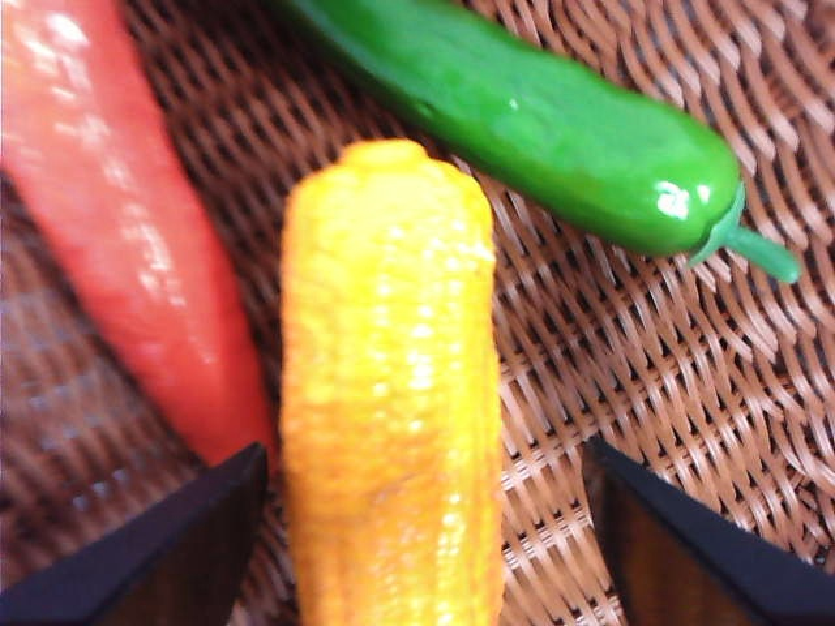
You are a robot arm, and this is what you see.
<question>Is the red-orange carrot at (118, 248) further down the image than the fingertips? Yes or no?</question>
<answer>No.</answer>
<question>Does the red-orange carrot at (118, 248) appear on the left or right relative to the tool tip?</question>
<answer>left</answer>
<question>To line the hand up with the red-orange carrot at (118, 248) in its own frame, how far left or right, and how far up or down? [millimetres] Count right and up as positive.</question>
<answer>[-66, 40]</answer>
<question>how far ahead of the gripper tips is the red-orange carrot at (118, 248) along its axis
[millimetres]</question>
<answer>18</answer>
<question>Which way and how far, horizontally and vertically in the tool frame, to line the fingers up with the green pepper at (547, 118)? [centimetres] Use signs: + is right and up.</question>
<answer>[2.6, 6.5]</answer>
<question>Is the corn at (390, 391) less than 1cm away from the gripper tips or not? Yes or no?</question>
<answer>No.</answer>
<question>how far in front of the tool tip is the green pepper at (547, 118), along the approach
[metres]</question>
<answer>0.037</answer>
